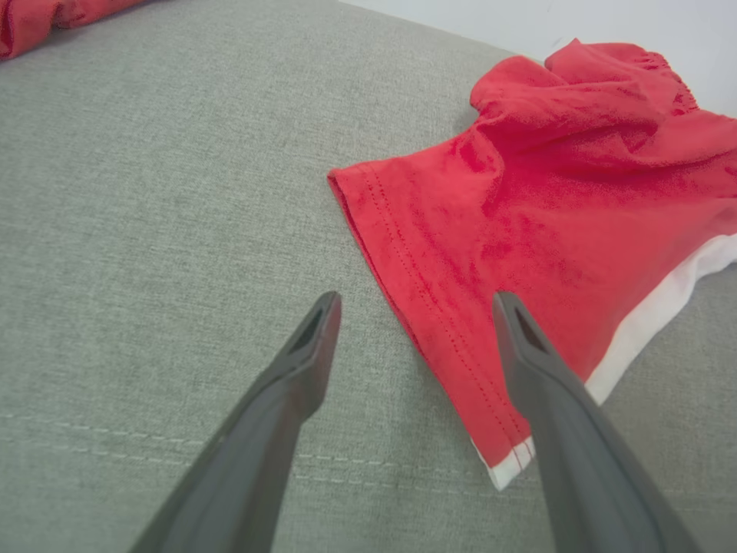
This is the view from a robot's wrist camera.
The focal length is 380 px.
The point at (x=592, y=162) is at a depth of 21cm.
The point at (x=677, y=279) is at a depth of 18cm.
The point at (x=193, y=319) is at a depth of 15cm.
The point at (x=166, y=114) is at a depth of 21cm.
The point at (x=706, y=30) is at a depth of 51cm.
